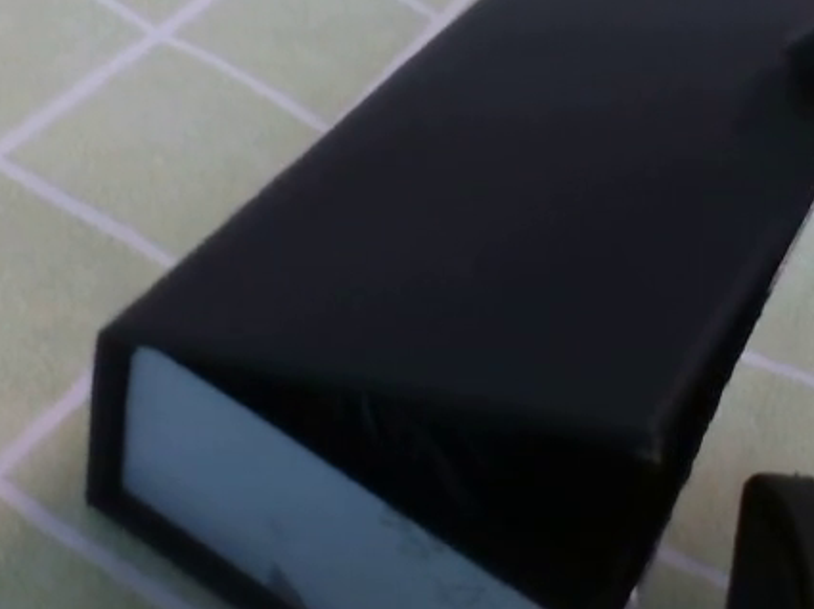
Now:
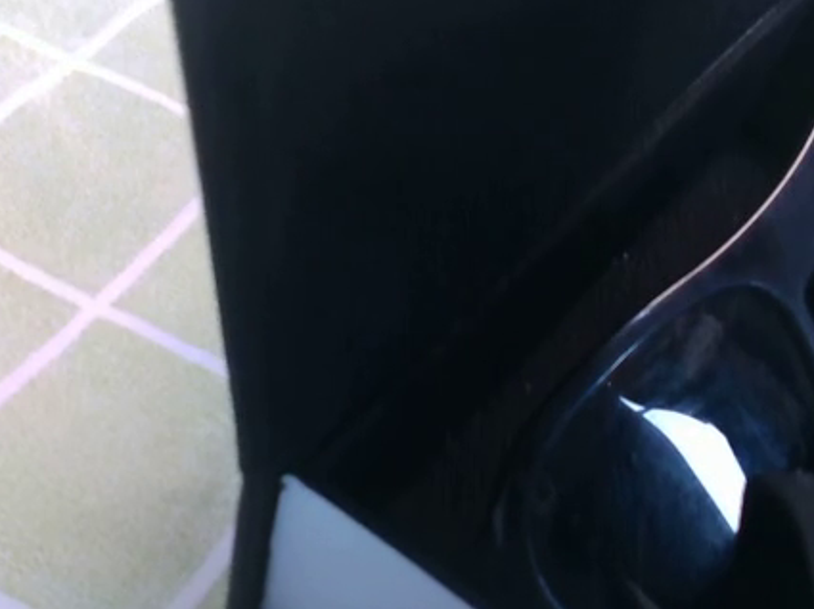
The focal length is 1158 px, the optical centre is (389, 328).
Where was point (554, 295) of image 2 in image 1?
hidden
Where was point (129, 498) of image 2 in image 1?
[2, 333]
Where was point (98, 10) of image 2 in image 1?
out of view
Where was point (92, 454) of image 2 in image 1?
out of view
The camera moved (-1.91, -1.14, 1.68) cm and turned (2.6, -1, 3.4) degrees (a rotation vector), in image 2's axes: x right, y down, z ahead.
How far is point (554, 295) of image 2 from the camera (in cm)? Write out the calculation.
Same point in image 1: hidden, so can't triangulate
Estimated depth ≈ 18.5 cm
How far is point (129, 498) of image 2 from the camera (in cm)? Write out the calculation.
Same point in image 1: (2, 333)
Lens distortion: small
Corrected for the turn = (2, 333) rotated by (-2.6, 1, -3.4) degrees = (26, 408)
Disparity in x = 26 - 129 = -103 px
Pixels from centre = 26 - 389 = -363 px
Depth = (focal length * move right - pixels from centre * move ahead) / disparity = (1158 * (-1.91) - (-363) * 1.68) / (-103) = (-2211.78 - (-609.84)) / (-103) = -1601.94 / (-103) = 15.6 cm
